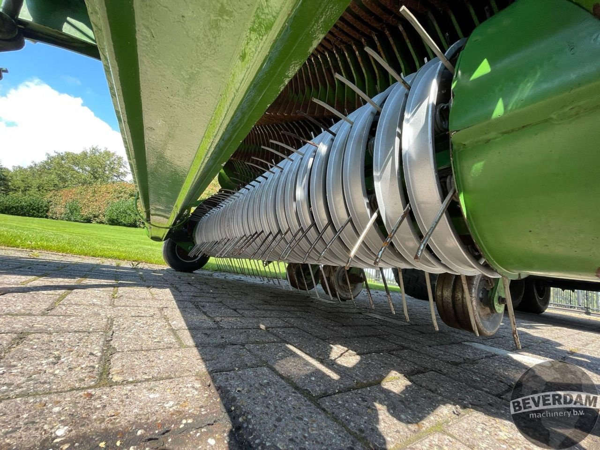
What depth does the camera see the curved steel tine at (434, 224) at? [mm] Roughly 572 mm.
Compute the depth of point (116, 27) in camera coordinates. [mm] 584 mm.
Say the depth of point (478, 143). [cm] About 52.6 cm from the camera.
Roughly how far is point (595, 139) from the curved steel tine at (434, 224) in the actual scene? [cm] approx 22.9 cm
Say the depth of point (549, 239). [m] Roughly 0.502 m from the viewpoint.
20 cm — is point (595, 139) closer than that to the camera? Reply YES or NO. NO
